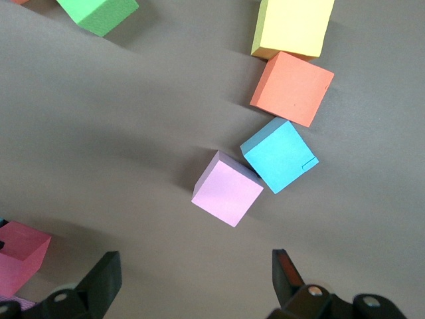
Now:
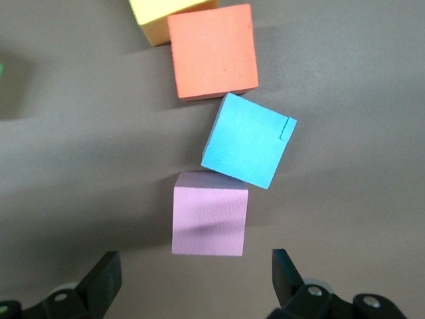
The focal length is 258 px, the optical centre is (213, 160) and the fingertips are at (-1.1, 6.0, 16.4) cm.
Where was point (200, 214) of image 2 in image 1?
[224, 186]
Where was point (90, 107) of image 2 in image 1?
[182, 70]
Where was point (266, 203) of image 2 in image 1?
[267, 202]
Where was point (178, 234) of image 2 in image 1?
[202, 191]
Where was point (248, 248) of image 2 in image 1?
[239, 225]
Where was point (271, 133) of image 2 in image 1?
[299, 161]
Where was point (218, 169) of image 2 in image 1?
[253, 165]
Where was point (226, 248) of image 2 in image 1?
[227, 217]
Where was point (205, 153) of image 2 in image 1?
[250, 149]
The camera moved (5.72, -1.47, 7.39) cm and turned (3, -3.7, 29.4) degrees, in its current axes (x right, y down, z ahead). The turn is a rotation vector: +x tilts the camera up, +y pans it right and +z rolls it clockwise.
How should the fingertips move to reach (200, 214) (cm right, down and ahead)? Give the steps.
Same point in image 1: (224, 186)
Lens distortion: small
Corrected for the turn = (224, 186) rotated by (-3, 3.7, -29.4) degrees = (255, 186)
Parallax in x = 255 - 200 = 55 px
Pixels from centre = 255 - 213 = 42 px
Depth = (focal length · move right - pixels from centre · move ahead) / parallax = (258 · 5.72 - 42 · 7.39) / 55 = (1475.76 - 310.38) / 55 = 1165.38 / 55 = 21.2 cm
Right of the camera = (x - centre x) · depth / focal length = (200 - 213) · 21.2 / 258 = -1.1 cm
Down from the camera = (y - centre y) · depth / focal length = (214 - 160) · 21.2 / 258 = 4.4 cm
From the fingertips = (right, down, depth) - fingertips = (-1.1, 4.4, 21.2) - (-1.1, 6.0, 16.4) = (0.0, -1.6, 4.8) cm
Between the fingers? no
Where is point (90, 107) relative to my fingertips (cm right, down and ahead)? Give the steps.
Same point in image 1: (182, 70)
Lens distortion: small
Corrected for the turn = (182, 70) rotated by (-3, 3.7, -29.4) degrees = (163, 107)
Parallax in x = 163 - 90 = 73 px
Pixels from centre = 163 - 213 = -50 px
Depth = (focal length · move right - pixels from centre · move ahead) / parallax = (258 · 5.72 - (-50) · 7.39) / 73 = (1475.76 - (-369.5)) / 73 = 1845.26 / 73 = 25.3 cm
Right of the camera ≈ -12.2 cm
Down from the camera ≈ -5.3 cm
From the fingertips = (right, down, depth) - fingertips = (-12.2, -5.3, 25.3) - (-1.1, 6.0, 16.4) = (-11.1, -11.3, 8.9) cm
Between the fingers? no
